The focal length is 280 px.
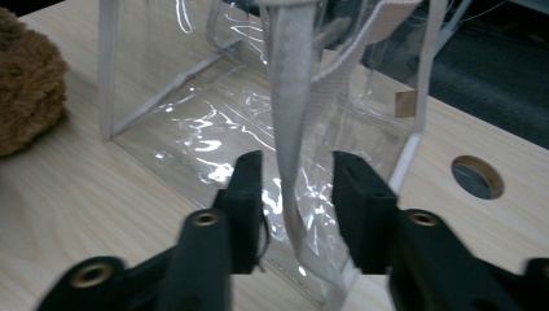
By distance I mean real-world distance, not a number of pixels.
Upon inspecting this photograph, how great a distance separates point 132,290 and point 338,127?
0.851 feet

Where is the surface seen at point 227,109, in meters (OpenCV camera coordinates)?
(-0.049, -0.048, 0.297)

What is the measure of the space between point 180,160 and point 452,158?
265 millimetres

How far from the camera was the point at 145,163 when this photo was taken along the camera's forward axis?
0.822ft

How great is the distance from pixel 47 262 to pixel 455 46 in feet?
6.43

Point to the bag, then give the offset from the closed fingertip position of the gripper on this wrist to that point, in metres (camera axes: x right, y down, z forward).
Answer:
[194, 122], offset (-0.088, -0.040, 0.171)

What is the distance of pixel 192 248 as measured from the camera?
0.197 ft

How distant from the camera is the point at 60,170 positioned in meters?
0.24

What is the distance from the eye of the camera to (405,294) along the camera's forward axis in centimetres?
6.6

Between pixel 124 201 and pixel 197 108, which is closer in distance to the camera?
pixel 124 201

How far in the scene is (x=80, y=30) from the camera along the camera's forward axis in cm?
35.7

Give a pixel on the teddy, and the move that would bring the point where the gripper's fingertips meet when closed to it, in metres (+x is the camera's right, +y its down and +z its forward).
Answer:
[25,97], offset (-0.189, -0.048, 0.090)

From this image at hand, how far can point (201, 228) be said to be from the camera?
67 millimetres

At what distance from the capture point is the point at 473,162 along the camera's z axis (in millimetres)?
284

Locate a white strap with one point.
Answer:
(290,117)

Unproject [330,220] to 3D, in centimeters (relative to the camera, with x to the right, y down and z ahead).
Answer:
(4.7, 5.4, 23.1)

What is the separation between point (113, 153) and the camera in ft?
0.83

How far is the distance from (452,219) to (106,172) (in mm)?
301

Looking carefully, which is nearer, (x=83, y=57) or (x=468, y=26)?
(x=83, y=57)
